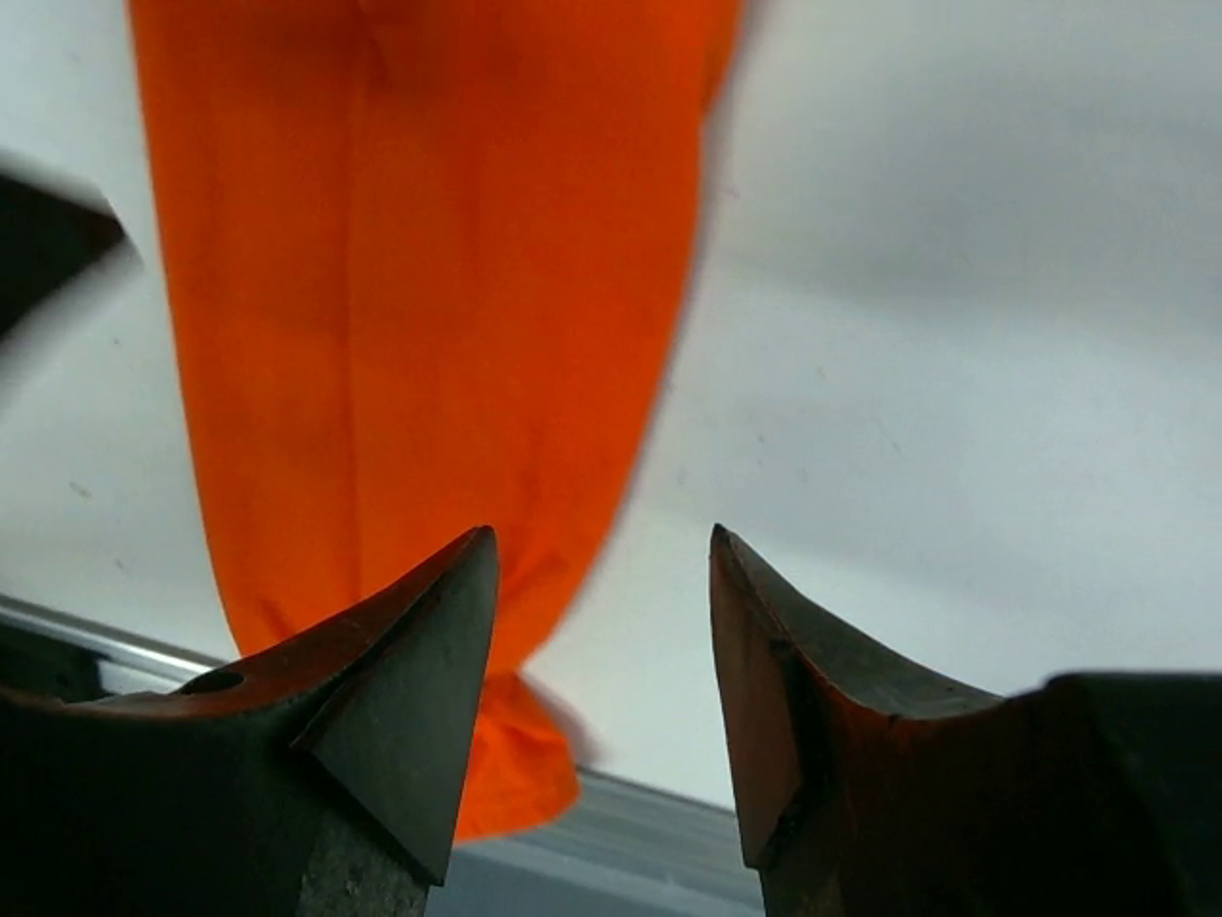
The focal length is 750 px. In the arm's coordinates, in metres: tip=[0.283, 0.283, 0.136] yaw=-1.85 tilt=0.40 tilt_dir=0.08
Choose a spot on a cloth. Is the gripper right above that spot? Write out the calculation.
Cloth: at (426, 201)
Spot straight below the gripper: (665, 340)
Offset right in the image ≈ -0.075 m
Offset up in the image ≈ 0.044 m
Image right, in the arm's axes = (cos(yaw), sin(yaw)) = (cos(-1.85), sin(-1.85)) = (-0.276, -0.961)
Image up, in the arm's axes = (-sin(yaw), cos(yaw)) = (0.961, -0.276)
Move = offset right × image right + offset up × image up = -0.075 × (-0.276, -0.961) + 0.044 × (0.961, -0.276) = (0.063, 0.060) m
Goal = tip + move = (0.283, 0.283) + (0.063, 0.060) = (0.346, 0.343) m
Distance to move = √(0.063² + 0.060²) = 0.087 m
Lined up (within 0.02 m)? 0.087 ≥ 0.02, so no
